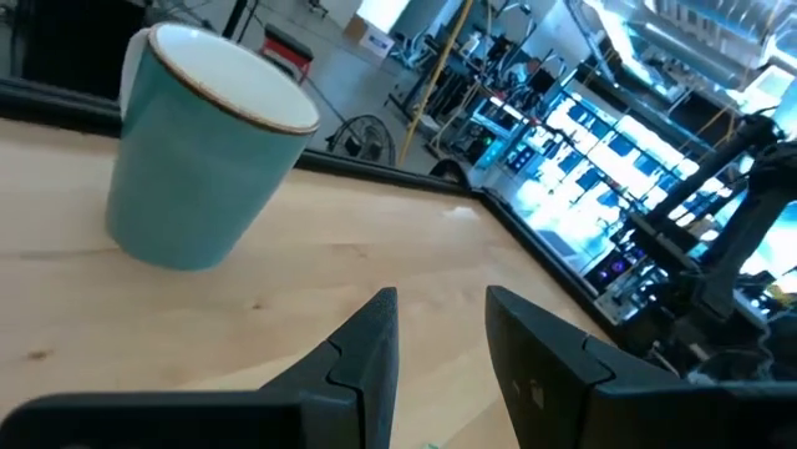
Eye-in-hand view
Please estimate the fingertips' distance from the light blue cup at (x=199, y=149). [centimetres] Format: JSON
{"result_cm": 16}
